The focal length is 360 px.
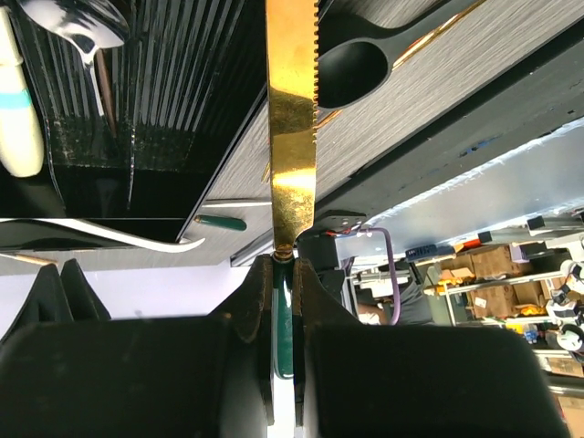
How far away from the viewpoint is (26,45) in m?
0.150

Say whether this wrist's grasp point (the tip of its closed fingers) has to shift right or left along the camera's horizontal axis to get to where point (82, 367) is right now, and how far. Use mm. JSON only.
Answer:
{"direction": "left", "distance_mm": 16}

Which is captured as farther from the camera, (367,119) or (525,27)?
(367,119)

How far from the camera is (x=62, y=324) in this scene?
1.36 inches

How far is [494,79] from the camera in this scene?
24.5 cm

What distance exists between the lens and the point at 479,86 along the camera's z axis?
0.244 m

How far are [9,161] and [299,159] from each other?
0.677 feet

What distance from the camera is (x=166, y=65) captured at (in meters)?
0.176

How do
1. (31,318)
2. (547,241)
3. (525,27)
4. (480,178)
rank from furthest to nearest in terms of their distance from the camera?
(547,241) → (480,178) → (31,318) → (525,27)

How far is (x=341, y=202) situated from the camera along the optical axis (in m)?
0.453

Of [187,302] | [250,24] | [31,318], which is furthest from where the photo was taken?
[187,302]

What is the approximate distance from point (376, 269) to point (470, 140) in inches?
47.01

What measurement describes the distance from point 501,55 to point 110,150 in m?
0.260

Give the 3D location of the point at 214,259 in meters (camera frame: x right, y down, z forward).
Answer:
(-0.158, 0.082, 0.720)

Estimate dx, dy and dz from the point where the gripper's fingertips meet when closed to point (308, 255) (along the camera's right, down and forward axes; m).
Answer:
(0.026, 0.037, 0.396)

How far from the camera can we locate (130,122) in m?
0.218

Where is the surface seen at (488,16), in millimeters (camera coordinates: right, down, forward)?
(101, -104, 183)

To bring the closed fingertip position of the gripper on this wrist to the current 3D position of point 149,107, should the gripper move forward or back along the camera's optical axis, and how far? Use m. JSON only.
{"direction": "forward", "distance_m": 0.057}

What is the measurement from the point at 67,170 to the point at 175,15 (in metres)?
0.161

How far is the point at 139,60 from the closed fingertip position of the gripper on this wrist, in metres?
0.120

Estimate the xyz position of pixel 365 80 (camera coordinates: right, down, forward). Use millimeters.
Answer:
(37, -71, 184)

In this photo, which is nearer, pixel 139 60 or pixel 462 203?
pixel 139 60

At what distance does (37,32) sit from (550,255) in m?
3.740

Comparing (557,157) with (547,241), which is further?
(547,241)

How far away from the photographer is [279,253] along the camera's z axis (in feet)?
0.429

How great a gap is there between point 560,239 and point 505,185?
0.571 m

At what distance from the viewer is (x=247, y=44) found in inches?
6.77
